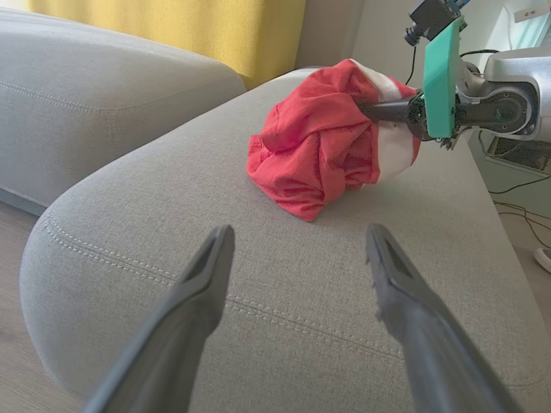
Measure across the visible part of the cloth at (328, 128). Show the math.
Physical size ~ 12.5 cm
Endpoints: (303, 82), (360, 186)
Size in pixels = sqrt((360 - 303)**2 + (186 - 82)**2) = 119 px
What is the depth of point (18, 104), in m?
0.57
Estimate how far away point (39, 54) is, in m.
0.64
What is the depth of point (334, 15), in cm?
124.4
